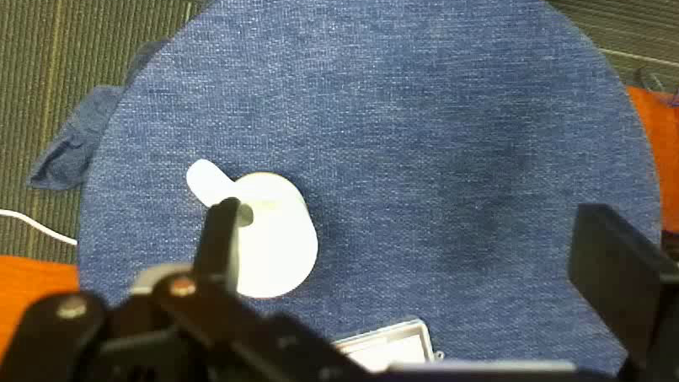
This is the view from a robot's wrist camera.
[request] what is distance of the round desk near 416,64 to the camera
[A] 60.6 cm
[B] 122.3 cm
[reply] A
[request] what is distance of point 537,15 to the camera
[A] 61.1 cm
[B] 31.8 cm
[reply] A
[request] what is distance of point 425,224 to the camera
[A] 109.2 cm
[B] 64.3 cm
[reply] B
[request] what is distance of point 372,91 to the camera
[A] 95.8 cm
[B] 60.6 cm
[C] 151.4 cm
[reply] B
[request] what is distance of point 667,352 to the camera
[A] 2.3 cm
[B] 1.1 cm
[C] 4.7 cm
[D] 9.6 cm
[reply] D
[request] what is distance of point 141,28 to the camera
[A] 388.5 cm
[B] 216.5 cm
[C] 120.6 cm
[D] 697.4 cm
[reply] C
